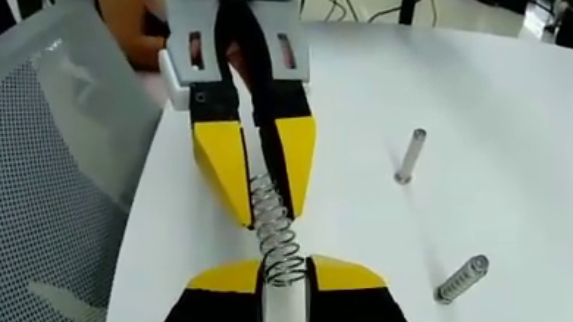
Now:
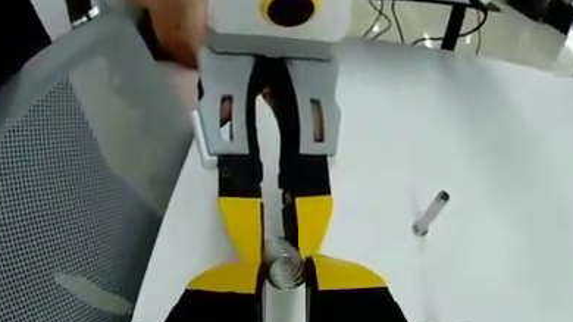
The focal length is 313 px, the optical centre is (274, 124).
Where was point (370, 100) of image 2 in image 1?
[333, 71]
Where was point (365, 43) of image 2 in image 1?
[323, 24]
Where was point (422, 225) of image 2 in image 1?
[404, 173]
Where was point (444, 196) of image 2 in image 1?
[420, 133]
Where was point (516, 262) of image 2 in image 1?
[509, 200]
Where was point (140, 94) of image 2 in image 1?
[104, 75]
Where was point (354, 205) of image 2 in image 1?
[331, 162]
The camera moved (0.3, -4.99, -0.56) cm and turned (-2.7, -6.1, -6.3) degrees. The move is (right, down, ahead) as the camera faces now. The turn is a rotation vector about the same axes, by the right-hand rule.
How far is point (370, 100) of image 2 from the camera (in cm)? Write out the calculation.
Match in image 1: (333, 71)
Lens distortion: small
With the camera's turn undone = (333, 71) rotated by (2.7, 6.1, 6.3) degrees = (376, 63)
Parallax in y = 63 - 100 = -37 px
Pixels from centre = 63 - 124 = -61 px
Depth = (focal length * move down - pixels from centre * move ahead) / parallax = (313 * (-4.99) - (-61) * (-0.56)) / (-37) = (-1561.87 - 34.16) / (-37) = -1596.03 / (-37) = 43.1 cm
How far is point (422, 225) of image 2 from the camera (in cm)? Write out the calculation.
Match in image 1: (404, 173)
Lens distortion: too large to triangulate
Estimated depth: about 26.0 cm
